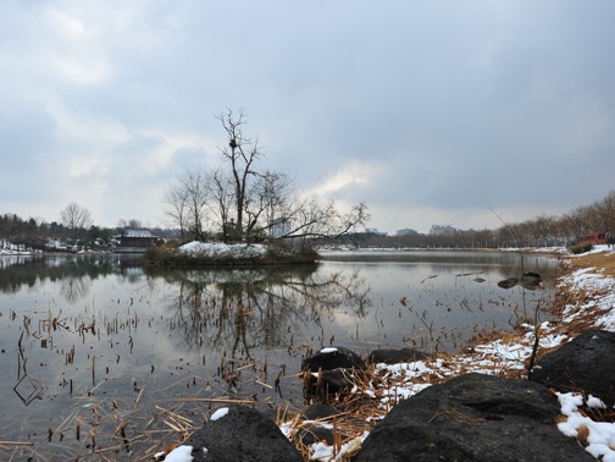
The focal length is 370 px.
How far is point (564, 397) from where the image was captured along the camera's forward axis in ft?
14.6

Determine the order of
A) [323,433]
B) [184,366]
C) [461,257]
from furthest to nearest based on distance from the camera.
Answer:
1. [461,257]
2. [184,366]
3. [323,433]

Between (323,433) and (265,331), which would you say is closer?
(323,433)

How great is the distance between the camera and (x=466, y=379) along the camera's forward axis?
14.7 feet

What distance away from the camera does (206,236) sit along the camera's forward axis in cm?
4248

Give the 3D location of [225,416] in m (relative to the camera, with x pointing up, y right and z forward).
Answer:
(-1.75, -0.78, 3.45)

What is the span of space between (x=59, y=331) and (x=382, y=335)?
31.9ft

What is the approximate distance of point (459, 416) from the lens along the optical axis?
370cm

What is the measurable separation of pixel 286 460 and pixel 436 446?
129 centimetres

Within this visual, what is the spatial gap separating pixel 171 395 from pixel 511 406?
522 cm

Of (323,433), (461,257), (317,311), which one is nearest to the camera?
(323,433)

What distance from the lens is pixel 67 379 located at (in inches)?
279

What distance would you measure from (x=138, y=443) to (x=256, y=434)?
2.53m

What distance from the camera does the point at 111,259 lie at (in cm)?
6479

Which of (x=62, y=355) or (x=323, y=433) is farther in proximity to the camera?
(x=62, y=355)

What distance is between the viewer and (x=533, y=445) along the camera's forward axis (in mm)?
3243

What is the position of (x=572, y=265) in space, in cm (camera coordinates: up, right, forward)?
(-296, 2187, 3269)

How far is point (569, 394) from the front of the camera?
4.59 metres

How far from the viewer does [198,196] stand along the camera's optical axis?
158 ft

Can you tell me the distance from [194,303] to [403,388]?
1139 cm

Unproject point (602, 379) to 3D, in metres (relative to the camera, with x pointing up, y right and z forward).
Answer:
(-1.73, 3.40, 4.57)

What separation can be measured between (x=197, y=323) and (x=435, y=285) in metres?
14.7
